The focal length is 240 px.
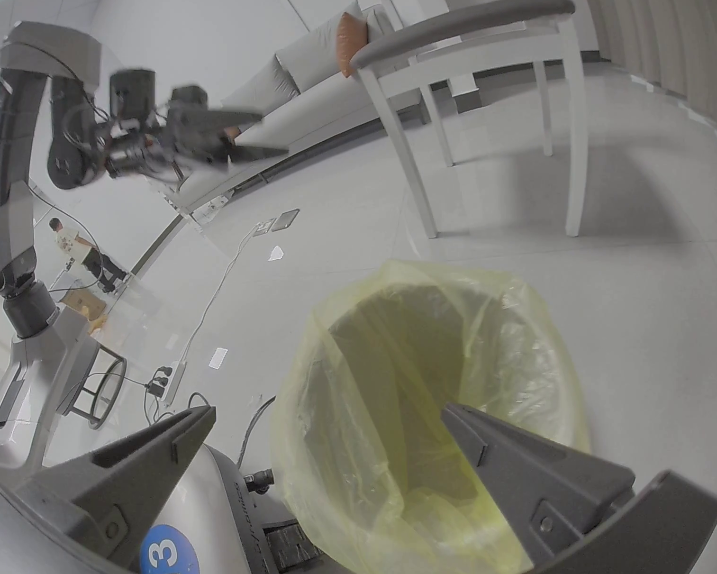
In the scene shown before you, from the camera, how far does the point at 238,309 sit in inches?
31.62

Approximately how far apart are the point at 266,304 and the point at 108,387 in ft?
4.329

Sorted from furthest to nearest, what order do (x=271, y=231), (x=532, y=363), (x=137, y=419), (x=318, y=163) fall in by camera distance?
(x=318, y=163), (x=271, y=231), (x=137, y=419), (x=532, y=363)

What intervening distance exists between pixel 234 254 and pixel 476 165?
1.123m

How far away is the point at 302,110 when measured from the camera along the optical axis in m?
1.175

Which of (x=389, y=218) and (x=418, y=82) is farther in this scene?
(x=389, y=218)

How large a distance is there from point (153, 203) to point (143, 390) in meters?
3.242

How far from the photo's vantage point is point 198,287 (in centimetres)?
110.8

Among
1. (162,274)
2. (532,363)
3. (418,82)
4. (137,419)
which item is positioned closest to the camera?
(532,363)

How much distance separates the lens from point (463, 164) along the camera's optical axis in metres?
0.760

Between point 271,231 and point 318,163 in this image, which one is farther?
point 318,163

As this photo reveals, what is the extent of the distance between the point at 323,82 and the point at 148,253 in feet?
10.723

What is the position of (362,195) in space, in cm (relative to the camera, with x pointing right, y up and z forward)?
(1.9, 35.1, 91.7)

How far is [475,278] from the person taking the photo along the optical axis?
0.667 feet

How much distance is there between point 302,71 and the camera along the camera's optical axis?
1345mm

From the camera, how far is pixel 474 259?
20.46 inches

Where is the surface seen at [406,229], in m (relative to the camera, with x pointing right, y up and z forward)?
(0.138, 0.162, 0.681)

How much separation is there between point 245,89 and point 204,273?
1521mm

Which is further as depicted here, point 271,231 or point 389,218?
point 271,231

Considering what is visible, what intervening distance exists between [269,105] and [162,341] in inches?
71.00

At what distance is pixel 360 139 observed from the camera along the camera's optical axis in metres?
1.409

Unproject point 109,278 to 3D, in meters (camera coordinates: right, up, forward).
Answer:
(-3.717, 0.123, 2.541)

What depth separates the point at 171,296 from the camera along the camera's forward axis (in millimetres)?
1241
